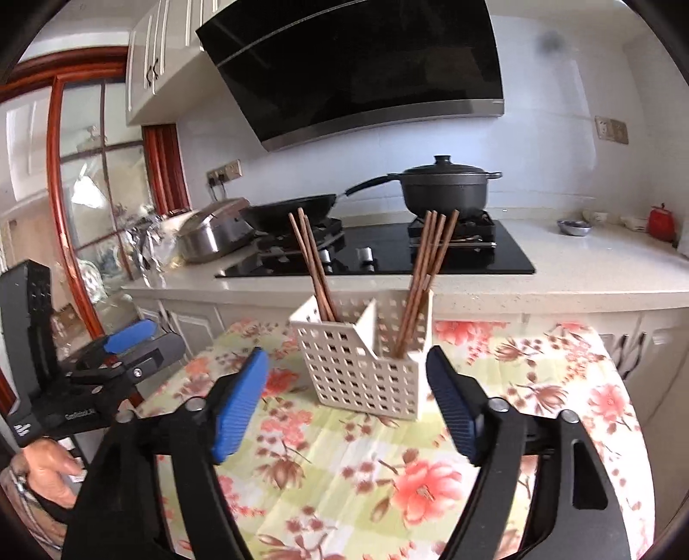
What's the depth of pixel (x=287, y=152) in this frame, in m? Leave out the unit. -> 1.026
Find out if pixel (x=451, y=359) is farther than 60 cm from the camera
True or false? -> False.
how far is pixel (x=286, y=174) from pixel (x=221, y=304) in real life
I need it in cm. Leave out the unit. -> 67.8
